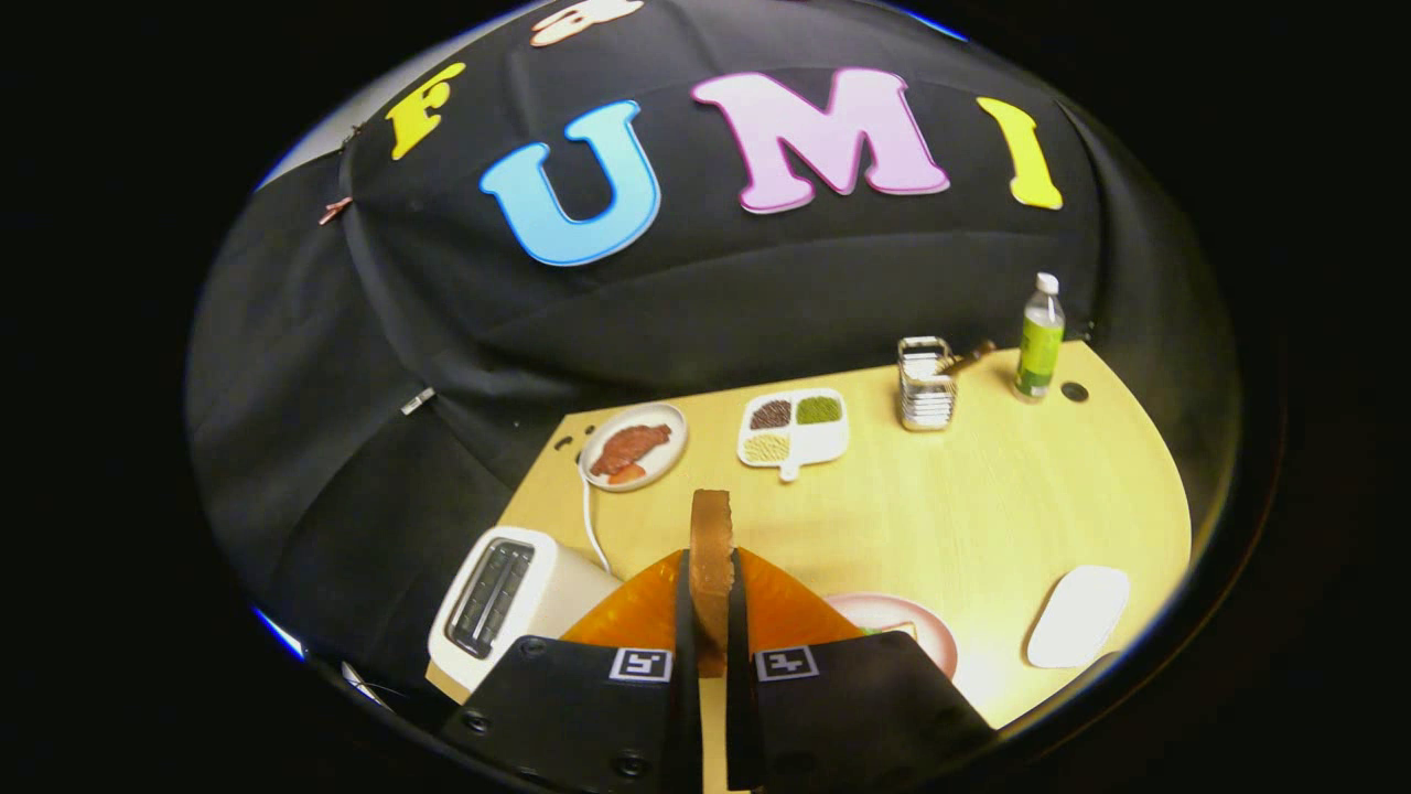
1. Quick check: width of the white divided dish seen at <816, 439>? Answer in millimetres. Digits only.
160
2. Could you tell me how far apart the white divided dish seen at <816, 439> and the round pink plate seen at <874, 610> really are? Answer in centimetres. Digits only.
27.5
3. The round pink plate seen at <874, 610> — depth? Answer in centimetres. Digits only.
26.3
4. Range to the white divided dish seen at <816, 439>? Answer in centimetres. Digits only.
48.1
